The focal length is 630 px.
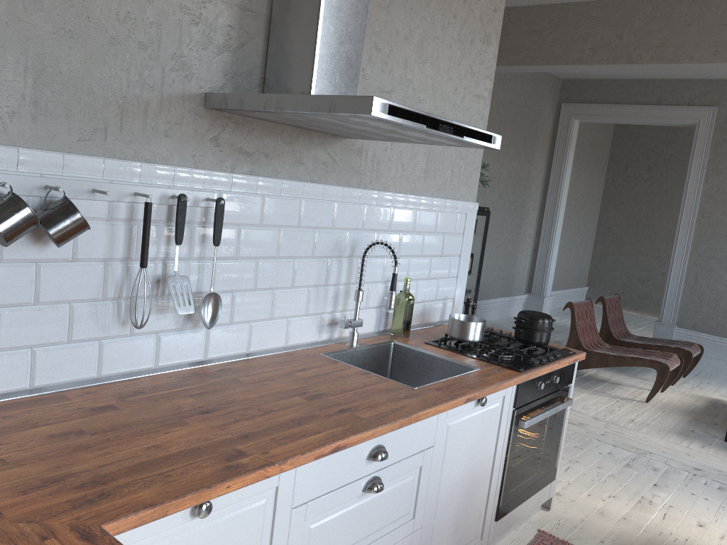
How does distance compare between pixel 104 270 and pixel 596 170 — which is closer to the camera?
pixel 104 270

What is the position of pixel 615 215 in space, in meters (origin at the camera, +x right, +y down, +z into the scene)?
(3.76, -0.96, 10.54)

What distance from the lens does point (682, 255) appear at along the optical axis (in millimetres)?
7715

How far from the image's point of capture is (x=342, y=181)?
2643mm

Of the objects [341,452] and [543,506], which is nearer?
[341,452]

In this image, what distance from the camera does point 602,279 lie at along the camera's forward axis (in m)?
10.7

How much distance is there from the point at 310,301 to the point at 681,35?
13.1ft

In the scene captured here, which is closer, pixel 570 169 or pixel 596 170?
pixel 570 169

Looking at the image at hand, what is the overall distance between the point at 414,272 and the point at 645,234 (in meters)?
8.24

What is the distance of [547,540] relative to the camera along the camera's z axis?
2.95m

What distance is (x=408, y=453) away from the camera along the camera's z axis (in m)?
2.03

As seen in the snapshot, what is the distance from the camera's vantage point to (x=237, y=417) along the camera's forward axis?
175cm

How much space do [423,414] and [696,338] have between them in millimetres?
6698

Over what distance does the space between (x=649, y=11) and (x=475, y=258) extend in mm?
2671

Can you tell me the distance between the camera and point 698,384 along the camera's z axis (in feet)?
20.5

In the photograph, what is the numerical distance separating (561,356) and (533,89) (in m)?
5.86

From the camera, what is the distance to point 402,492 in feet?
6.72

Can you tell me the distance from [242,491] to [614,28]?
500 centimetres

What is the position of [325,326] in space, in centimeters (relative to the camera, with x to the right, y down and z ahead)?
(-28, 23, 266)

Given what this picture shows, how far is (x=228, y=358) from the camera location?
227cm

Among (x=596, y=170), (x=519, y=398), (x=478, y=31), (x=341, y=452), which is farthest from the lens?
(x=596, y=170)

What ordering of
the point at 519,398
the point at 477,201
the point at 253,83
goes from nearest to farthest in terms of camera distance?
the point at 253,83
the point at 519,398
the point at 477,201

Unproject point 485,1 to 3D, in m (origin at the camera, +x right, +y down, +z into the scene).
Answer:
(0.49, -1.40, 3.24)
